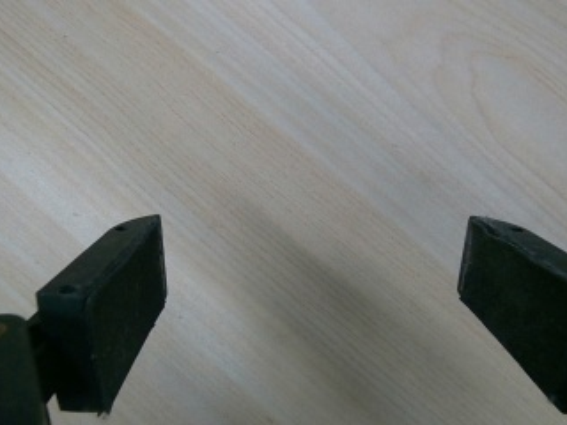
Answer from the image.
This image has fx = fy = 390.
the surface at (337, 388) z distance from camera = 138 mm
real distance the surface at (68, 64) to the surface at (367, 61) = 116 mm
estimated depth of the surface at (48, 224) = 144 mm
distance from camera to the surface at (367, 378) = 138 mm
camera range to the surface at (68, 64) = 148 mm
the surface at (358, 82) camera range = 145 mm
Distance (the surface at (337, 388), the surface at (48, 224)) = 123 mm
